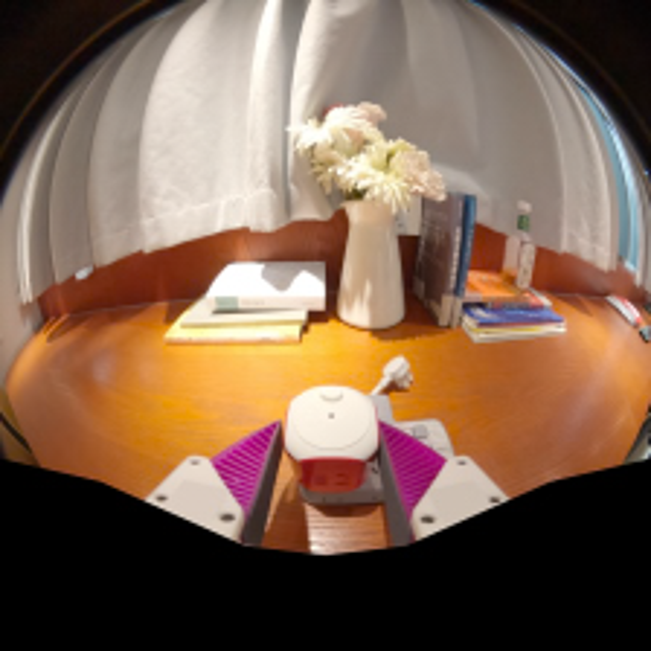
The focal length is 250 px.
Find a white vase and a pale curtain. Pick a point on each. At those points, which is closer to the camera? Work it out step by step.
White vase: pixel (370, 268), depth ≈ 39.8 cm
Pale curtain: pixel (175, 146), depth ≈ 31.9 cm
Compare the depths: 31.9 < 39.8
Answer: pale curtain
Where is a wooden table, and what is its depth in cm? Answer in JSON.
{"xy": [146, 393], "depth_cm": 31.0}
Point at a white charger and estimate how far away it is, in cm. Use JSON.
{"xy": [332, 417], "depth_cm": 14.9}
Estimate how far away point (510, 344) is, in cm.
36.9
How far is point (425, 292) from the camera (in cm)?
48.7
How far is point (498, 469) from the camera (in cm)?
18.6
